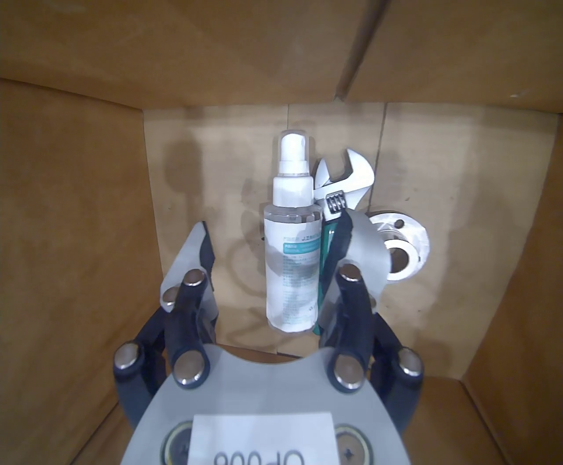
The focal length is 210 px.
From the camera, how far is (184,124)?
0.16 m

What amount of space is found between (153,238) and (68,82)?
5.03 inches

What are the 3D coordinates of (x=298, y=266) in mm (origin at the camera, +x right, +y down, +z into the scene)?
(16, 26, 134)

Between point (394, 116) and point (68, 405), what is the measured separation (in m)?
0.28

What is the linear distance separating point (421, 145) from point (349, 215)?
77 mm

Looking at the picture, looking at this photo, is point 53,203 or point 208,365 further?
point 53,203

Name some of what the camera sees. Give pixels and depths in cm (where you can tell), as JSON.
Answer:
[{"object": "steel wrench", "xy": [342, 181], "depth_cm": 14.1}, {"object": "white spray bottle", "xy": [290, 264], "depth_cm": 13.4}, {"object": "round metal ring", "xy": [402, 251]}]

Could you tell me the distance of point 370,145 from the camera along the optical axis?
140mm

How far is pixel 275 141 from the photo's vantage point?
15.2cm

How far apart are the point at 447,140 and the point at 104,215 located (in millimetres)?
238

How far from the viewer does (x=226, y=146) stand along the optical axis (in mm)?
160

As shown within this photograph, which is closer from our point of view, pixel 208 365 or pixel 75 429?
pixel 208 365

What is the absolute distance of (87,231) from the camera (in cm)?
13.4

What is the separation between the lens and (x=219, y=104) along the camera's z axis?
14.7cm

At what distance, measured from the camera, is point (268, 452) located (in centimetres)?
4.2

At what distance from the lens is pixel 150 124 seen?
166 millimetres

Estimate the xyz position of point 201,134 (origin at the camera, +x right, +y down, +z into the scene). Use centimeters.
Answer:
(-5.6, -7.0, 16.1)

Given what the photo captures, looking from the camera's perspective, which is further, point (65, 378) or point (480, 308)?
point (480, 308)
